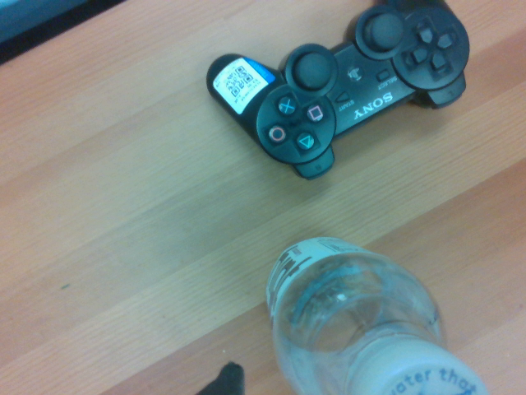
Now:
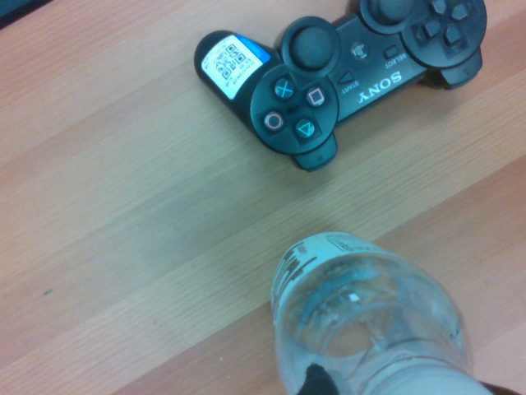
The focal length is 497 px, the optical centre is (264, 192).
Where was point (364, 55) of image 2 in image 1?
[359, 77]
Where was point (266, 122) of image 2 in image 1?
[270, 134]
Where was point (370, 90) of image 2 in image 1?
[364, 108]
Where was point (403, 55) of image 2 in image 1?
[394, 78]
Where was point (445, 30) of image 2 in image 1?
[432, 56]
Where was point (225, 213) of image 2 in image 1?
[231, 217]
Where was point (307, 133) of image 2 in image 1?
[307, 145]
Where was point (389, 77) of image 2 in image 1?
[382, 97]
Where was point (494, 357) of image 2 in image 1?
[478, 356]
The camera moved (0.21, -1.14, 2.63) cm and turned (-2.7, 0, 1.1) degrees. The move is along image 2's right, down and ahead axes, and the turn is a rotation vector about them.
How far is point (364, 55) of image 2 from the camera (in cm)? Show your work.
Match in image 1: (359, 77)
Lens distortion: small
Corrected for the turn = (359, 77) rotated by (2.7, 0, -1.1) degrees = (358, 50)
Disparity in x = 358 - 364 = -6 px, too small to triangulate
Depth ~ 25.7 cm
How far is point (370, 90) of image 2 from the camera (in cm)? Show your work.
Match in image 1: (364, 108)
Lens distortion: small
Corrected for the turn = (364, 108) rotated by (2.7, 0, -1.1) degrees = (363, 82)
Disparity in y = 82 - 90 = -8 px, too small to triangulate
Depth ~ 26.0 cm
